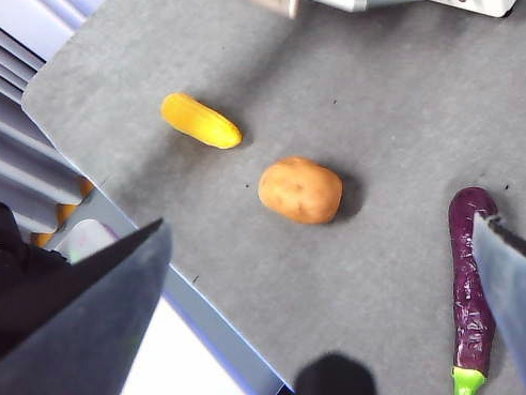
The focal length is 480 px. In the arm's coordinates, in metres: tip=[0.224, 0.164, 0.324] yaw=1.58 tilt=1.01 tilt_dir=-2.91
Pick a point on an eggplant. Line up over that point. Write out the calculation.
Eggplant: at (472, 293)
Where the gripper would land: (451, 381)
Error right in the picture: about 0.026 m
Error up in the picture: about 0.057 m
Picture right, in the arm's axes = (cos(yaw), sin(yaw)) = (cos(1.58), sin(1.58)) = (-0.009, 1.000)
Picture up, in the arm's axes = (-sin(yaw), cos(yaw)) = (-1.000, -0.009)
Move = error right * picture right + error up * picture up = 0.026 * (-0.009, 1.000) + 0.057 * (-1.000, -0.009) = (-0.057, 0.025) m
Target = tip + move = (0.224, 0.164) + (-0.057, 0.025) = (0.167, 0.189) m
Length of the move = sqrt((-0.057)^2 + 0.025^2) = 0.062 m
Already lined up (within 0.02 m)? 0.062 >= 0.02, so no
